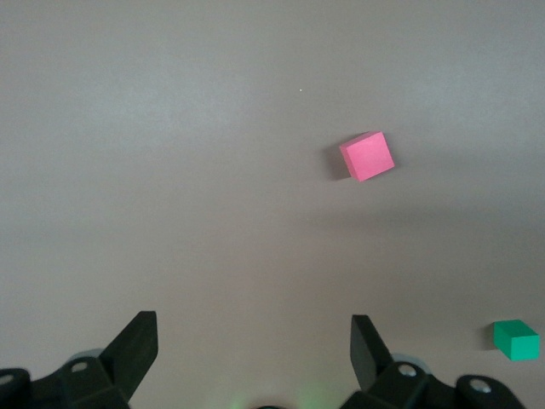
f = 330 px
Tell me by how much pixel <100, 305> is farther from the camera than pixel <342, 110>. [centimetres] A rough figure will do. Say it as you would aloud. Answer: nine centimetres
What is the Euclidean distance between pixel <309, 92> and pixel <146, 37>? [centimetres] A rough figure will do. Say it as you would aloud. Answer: twenty-eight centimetres
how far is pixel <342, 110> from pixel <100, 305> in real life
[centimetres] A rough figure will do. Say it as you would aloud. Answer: fifty-eight centimetres
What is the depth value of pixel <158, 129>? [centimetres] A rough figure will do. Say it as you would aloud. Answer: fifty-six centimetres
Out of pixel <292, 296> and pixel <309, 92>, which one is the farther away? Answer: pixel <292, 296>
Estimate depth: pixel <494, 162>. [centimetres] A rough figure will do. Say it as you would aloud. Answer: fifty-seven centimetres
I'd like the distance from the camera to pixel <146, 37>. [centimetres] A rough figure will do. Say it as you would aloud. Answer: fifty-three centimetres
